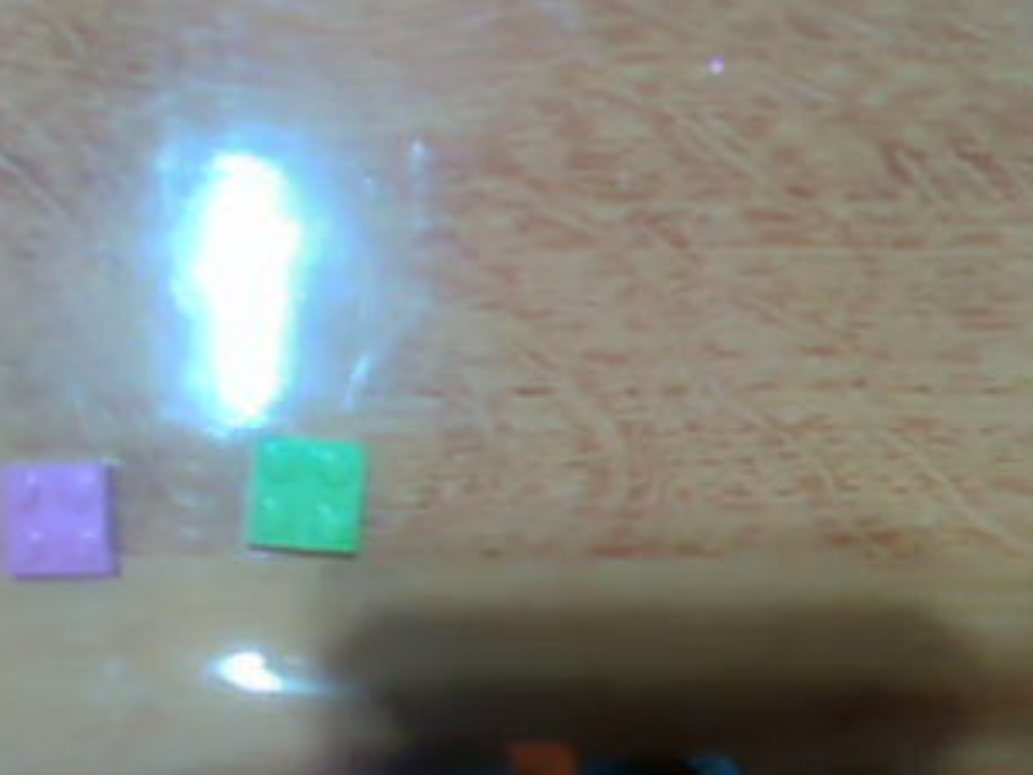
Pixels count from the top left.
Which side should I shove the green brick @ x=307, y=474 from, right or left, so it slides out of the frame across the closer side edge? Right
Sliding the small pink brick @ x=52, y=494 straight sideways out of the frame, which way is the longer trip, right or left? Right
For the green brick @ x=307, y=474 to come early in a sideways sweep across the picture, which side should the sweep start on, right or left? Left
